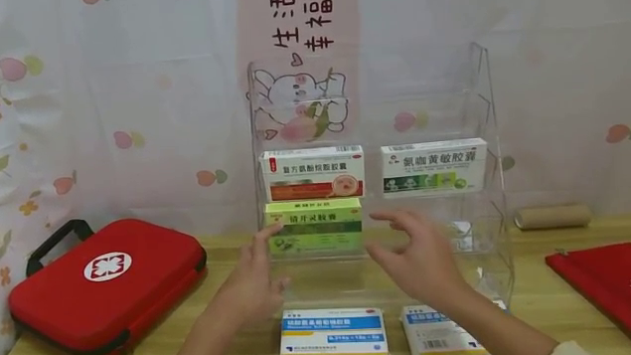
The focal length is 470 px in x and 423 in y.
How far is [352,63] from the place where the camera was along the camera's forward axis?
0.655 metres

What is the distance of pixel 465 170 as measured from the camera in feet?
2.054

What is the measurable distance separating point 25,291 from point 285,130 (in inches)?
17.45

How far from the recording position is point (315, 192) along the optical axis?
63.2 centimetres

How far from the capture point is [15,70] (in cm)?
53.1

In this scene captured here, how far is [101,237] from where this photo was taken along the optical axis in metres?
0.715

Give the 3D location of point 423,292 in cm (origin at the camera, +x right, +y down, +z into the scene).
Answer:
(10.7, 12.8, 48.7)

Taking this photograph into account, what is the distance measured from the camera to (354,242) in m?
0.635

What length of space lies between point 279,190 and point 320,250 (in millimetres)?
109

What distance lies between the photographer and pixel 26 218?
635 mm

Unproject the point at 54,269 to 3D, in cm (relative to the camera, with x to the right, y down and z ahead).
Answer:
(-38.2, 15.0, 64.9)

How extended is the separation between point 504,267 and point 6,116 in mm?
667

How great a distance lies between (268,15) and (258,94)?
12.3cm

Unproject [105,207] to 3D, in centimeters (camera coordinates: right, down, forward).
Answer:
(-35.3, 5.7, 75.4)

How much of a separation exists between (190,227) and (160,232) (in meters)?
0.079

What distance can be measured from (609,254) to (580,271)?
6.8cm

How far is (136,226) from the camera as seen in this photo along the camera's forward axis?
0.731m

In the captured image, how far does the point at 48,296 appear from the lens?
593mm
